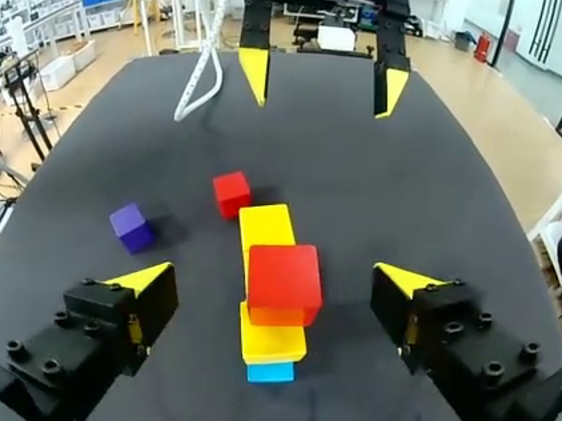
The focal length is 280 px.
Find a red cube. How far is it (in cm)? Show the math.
Position in the image: (232, 191)
Endpoints: (218, 200), (249, 189)
Apparent size = √((249 - 218)² + (200 - 189)²) = 33 px
Real size ≈ 3.1 cm
Distance from the camera = focal length · real size / apparent size = 280 · 3.1 / 33 = 26.3 cm
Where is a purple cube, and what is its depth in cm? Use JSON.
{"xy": [135, 232], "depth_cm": 22.3}
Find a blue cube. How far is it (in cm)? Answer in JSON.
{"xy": [277, 372], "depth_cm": 14.8}
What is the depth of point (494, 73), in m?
2.89
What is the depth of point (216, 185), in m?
0.27
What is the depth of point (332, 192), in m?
0.30
